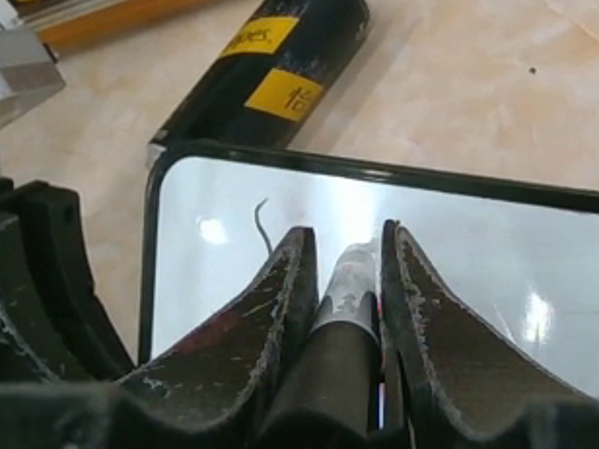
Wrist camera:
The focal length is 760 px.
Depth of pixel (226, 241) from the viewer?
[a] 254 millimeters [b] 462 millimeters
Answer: a
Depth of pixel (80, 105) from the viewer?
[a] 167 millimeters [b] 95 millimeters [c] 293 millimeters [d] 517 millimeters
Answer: d
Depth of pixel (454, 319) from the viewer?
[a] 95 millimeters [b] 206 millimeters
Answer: a
